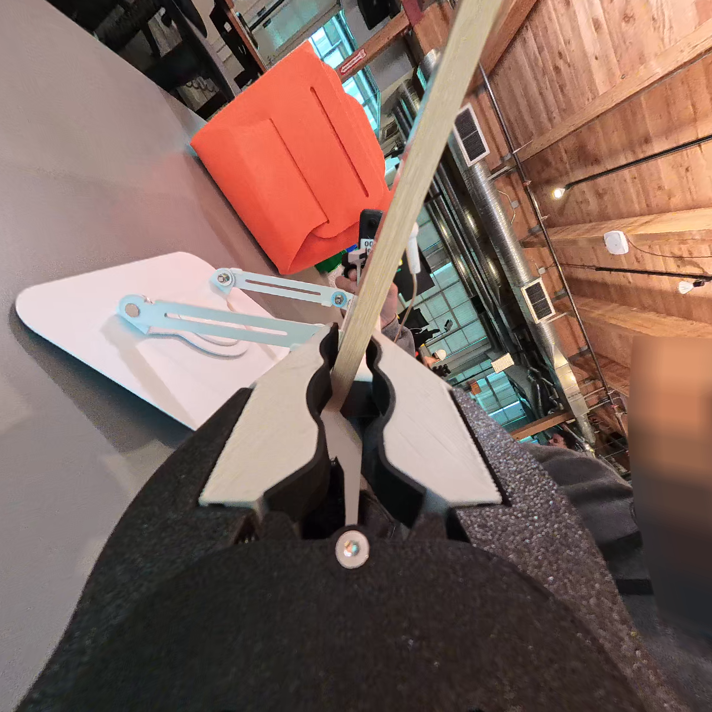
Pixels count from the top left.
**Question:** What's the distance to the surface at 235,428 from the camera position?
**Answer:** 8 cm.

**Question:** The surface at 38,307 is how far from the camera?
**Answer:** 19 cm.

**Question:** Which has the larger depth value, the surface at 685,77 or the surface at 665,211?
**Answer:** The surface at 665,211.

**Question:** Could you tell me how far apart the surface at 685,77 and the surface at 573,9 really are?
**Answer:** 127 cm.

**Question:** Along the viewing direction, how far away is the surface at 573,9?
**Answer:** 271 cm.

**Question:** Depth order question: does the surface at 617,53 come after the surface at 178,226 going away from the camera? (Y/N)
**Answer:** Y.

